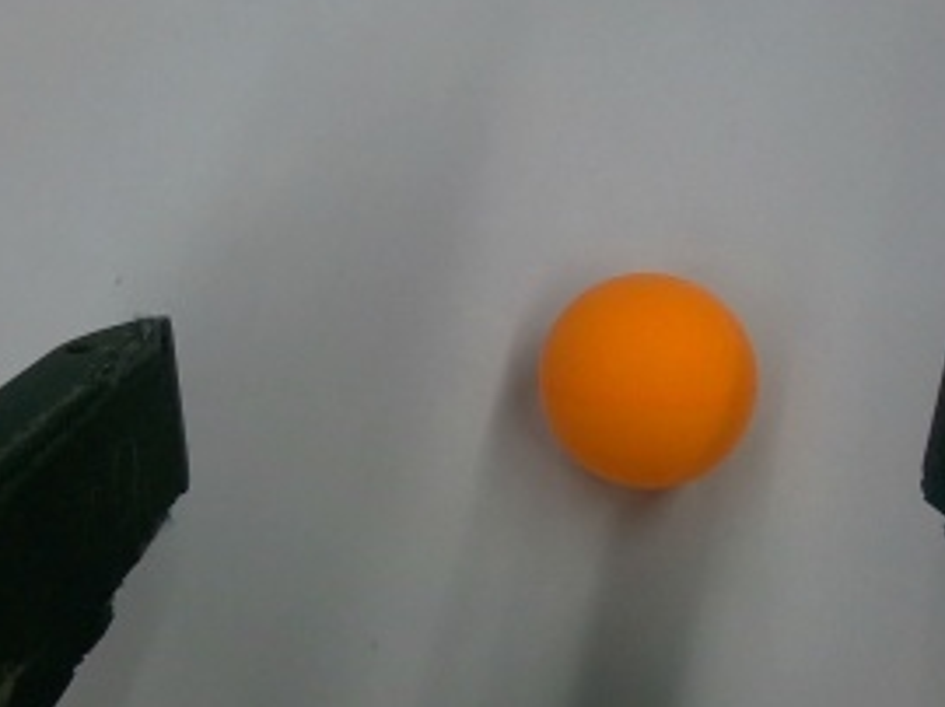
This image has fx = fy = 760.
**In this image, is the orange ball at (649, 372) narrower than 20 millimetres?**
No.

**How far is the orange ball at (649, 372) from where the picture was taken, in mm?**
133

